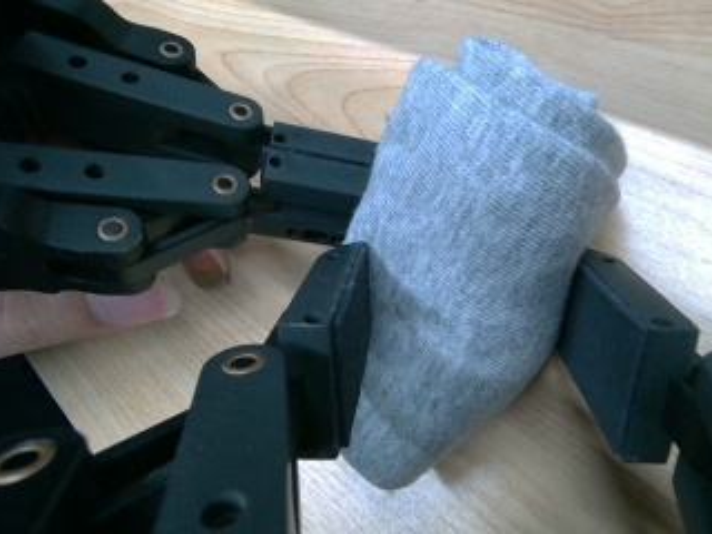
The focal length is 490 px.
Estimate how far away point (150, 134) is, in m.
0.112
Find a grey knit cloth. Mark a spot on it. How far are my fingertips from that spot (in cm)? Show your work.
Where the fingertips would meet: pixel (462, 294), depth ≈ 11.2 cm
Grey knit cloth: pixel (492, 194), depth ≈ 7.4 cm
Ahead = object depth - fingertip depth = 7.4 - 11.2 = -3.8 cm
Right of the fingertips ≈ 0.2 cm
Down from the fingertips ≈ -1.7 cm
Total distance = √(ahead² + right² + down²) = √((-3.8)² + 0.2² + (-1.7)²) = 4.2 cm
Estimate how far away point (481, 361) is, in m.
0.080
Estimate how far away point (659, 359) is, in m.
0.065
